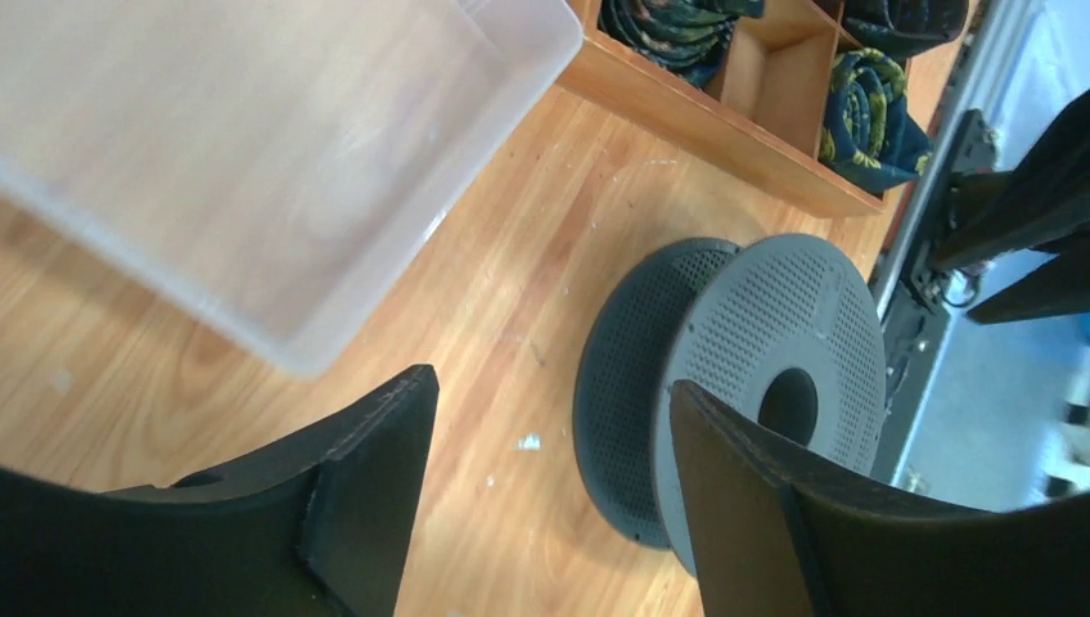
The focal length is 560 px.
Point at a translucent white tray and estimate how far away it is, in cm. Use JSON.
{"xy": [251, 140], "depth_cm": 21.0}
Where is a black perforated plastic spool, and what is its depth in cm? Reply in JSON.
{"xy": [645, 309], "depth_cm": 32.2}
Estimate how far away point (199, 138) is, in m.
0.201
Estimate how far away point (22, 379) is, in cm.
18.0
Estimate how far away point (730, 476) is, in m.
0.095
